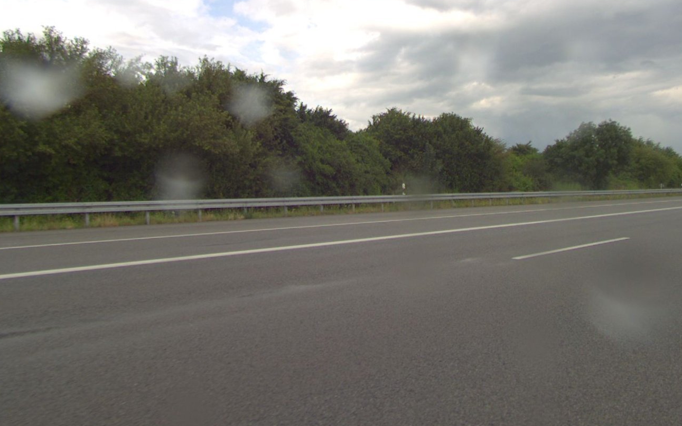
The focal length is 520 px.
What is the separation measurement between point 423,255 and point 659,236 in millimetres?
7802

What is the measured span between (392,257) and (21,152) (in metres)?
18.5

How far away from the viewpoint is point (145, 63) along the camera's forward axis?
85.7ft

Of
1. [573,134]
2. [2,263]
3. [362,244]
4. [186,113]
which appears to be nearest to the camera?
[2,263]

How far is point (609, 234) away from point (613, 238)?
3.88 ft

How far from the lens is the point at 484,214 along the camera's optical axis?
22.1 metres

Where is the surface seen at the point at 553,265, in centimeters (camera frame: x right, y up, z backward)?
(365, -85, -937)

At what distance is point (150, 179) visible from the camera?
26270mm

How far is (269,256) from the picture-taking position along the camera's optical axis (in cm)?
997

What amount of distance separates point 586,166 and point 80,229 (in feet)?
207

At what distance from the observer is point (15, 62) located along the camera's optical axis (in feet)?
73.3

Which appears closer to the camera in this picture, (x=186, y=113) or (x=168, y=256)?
(x=168, y=256)

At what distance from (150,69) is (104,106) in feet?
17.8

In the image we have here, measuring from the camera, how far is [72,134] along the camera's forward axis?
73.3 ft

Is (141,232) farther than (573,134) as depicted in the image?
No

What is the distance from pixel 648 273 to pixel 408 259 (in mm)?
3754

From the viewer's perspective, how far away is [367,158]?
41.7m

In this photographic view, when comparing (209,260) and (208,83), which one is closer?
(209,260)

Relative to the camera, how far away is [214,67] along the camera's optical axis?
3125 cm

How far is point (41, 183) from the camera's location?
77.0 feet

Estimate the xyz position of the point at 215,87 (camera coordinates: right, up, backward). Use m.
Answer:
(-7.51, 7.19, -30.44)

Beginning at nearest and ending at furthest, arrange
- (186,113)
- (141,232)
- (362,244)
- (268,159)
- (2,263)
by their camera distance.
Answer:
(2,263) → (362,244) → (141,232) → (186,113) → (268,159)

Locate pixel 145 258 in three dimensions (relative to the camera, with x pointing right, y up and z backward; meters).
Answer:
(-3.59, -0.80, -9.47)
